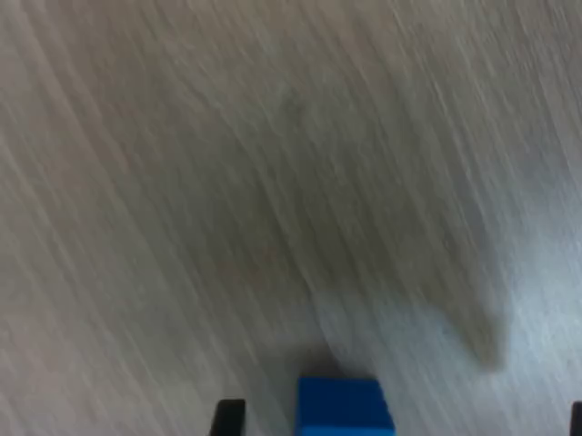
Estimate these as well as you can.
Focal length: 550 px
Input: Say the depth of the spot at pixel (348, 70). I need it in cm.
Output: 15.3
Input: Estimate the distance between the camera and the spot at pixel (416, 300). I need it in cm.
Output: 16.8
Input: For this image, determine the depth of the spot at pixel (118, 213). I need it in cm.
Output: 15.9
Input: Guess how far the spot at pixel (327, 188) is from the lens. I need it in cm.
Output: 16.0
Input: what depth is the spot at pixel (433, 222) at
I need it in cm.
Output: 16.3
